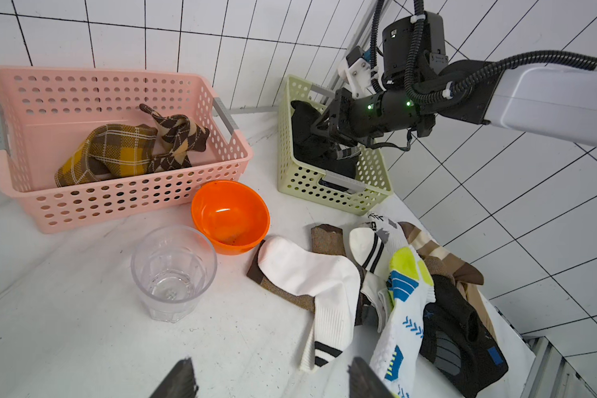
How far ahead of the fingertips is the white sock at pixel (324, 277), measured along the gripper's pointing direction? Reply in plain English.
0.243 m in the pointing direction.
In order to align with the white sock at pixel (324, 277), should the arm translate left or right? Reply in plain English.
Right, no doubt.
